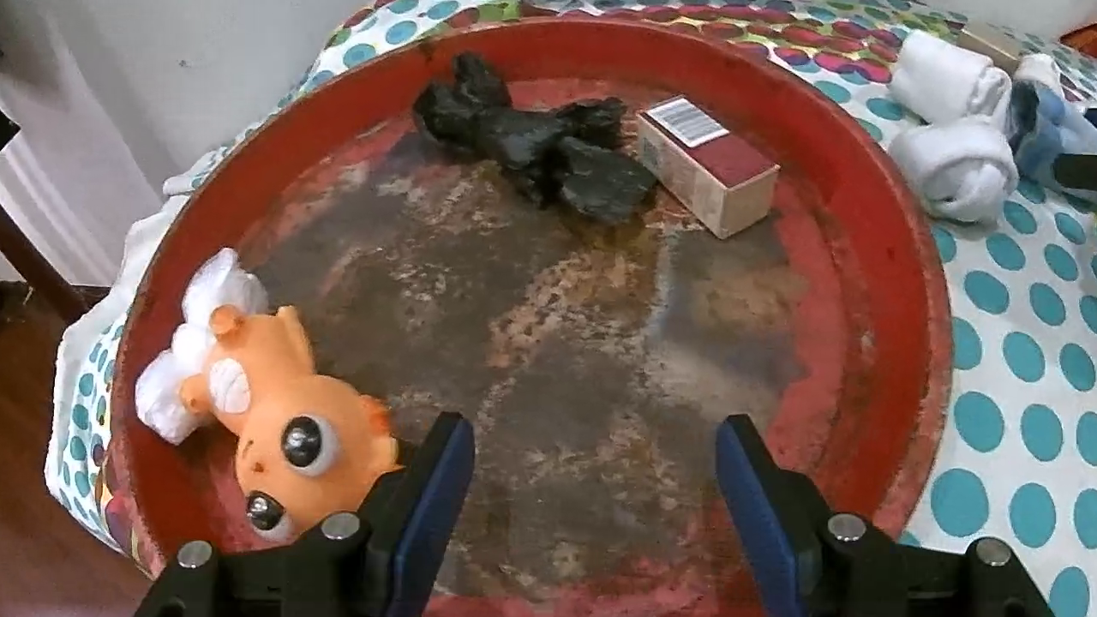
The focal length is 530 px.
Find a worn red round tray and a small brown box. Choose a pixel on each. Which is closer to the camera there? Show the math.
Worn red round tray: at (594, 608), depth ≈ 12.8 cm
Small brown box: at (709, 167), depth ≈ 19.5 cm
Depths: 12.8 < 19.5
Closer: worn red round tray
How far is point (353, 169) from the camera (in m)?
0.26
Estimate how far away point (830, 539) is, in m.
0.07
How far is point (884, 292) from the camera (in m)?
0.17
